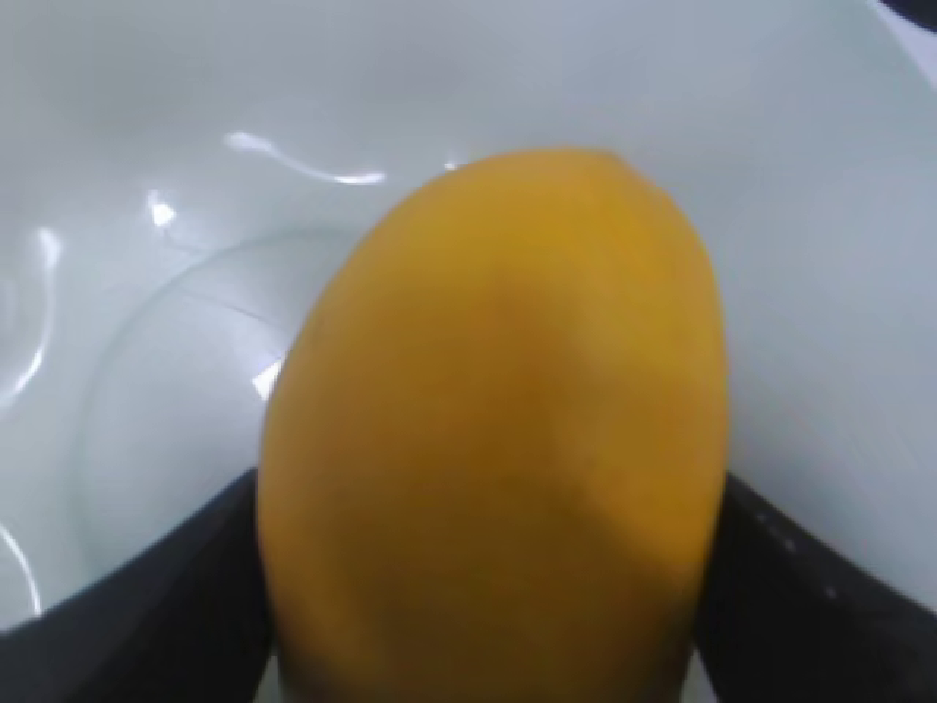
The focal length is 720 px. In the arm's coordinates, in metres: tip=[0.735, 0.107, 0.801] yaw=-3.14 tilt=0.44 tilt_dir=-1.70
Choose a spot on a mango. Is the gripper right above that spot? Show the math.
Mango: pixel (497, 409)
Where the gripper would land: (481, 515)
Gap right in the image: about -0.001 m
Gap up in the image: about 0.019 m
Image right, in the arm's axes = (cos(yaw), sin(yaw)) = (cos(-3.14), sin(-3.14)) = (-1.000, -0.002)
Image up, in the arm's axes = (-sin(yaw), cos(yaw)) = (0.002, -1.000)
Move = gap right * image right + gap up * image up = -0.001 * (-1.000, -0.002) + 0.019 * (0.002, -1.000) = (0.001, -0.019) m
Goal = tip + move = (0.735, 0.107) + (0.001, -0.019) = (0.736, 0.088) m
Distance to move = sqrt(0.001^2 + (-0.019)^2) = 0.019 m
Lined up (within 0.02 m)? 0.019 < 0.02, so yes
